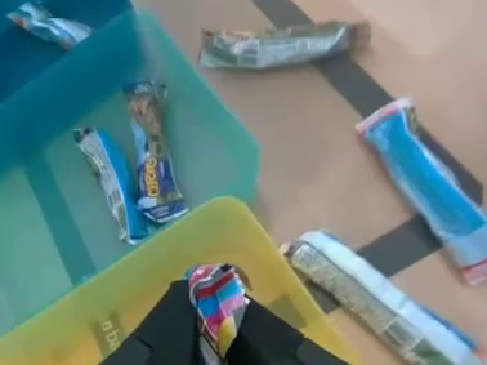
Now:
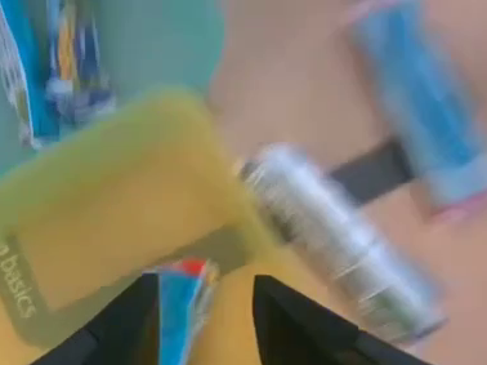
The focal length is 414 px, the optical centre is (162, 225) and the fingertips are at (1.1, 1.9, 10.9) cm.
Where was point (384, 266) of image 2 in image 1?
[419, 320]
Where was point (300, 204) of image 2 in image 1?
[338, 272]
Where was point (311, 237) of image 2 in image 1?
[353, 298]
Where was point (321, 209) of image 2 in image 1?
[356, 275]
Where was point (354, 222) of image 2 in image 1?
[388, 284]
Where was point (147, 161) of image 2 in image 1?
[214, 249]
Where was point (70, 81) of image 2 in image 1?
[154, 196]
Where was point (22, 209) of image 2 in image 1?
[122, 291]
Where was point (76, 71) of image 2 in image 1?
[158, 189]
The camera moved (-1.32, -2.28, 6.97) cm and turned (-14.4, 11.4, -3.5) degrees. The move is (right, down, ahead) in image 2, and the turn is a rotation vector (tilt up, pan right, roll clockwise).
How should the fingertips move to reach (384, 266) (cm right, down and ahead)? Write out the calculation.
Match in image 1: (419, 320)
Lens distortion: small
Corrected for the turn = (419, 320) rotated by (14.4, -11.4, 3.5) degrees = (309, 222)
Parallax in x = 309 - 384 = -75 px
Pixels from centre = 309 - 162 = 147 px
Depth = (focal length * move right - pixels from centre * move ahead) / parallax = (414 * (-1.32) - 147 * 6.97) / (-75) = (-546.48 - 1024.59) / (-75) = -1571.07 / (-75) = 20.9 cm
Right of the camera = (x - centre x) * depth / focal length = (384 - 162) * 20.9 / 414 = 11.2 cm
Down from the camera = (y - centre y) * depth / focal length = (266 - 225) * 20.9 / 414 = 2.1 cm
Offset = (right, down, depth) - fingertips = (11.2, 2.1, 20.9) - (1.1, 1.9, 10.9) = (10.1, 0.2, 10.0) cm
Would closing now pinch that exact spot? no
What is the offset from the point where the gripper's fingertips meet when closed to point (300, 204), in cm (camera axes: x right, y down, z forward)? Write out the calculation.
Match in image 1: (338, 272)
Lens distortion: small
Corrected for the turn = (338, 272) rotated by (14.4, -11.4, 3.5) degrees = (247, 175)
Parallax in x = 247 - 300 = -53 px
Pixels from centre = 247 - 162 = 85 px
Depth = (focal length * move right - pixels from centre * move ahead) / parallax = (414 * (-1.32) - 85 * 6.97) / (-53) = (-546.48 - 592.45) / (-53) = -1138.93 / (-53) = 21.5 cm
Right of the camera = (x - centre x) * depth / focal length = (300 - 162) * 21.5 / 414 = 7.2 cm
Down from the camera = (y - centre y) * depth / focal length = (204 - 225) * 21.5 / 414 = -1.1 cm
Offset = (right, down, depth) - fingertips = (7.2, -1.1, 21.5) - (1.1, 1.9, 10.9) = (6.1, -3.0, 10.6) cm
Would closing now pinch that exact spot? no
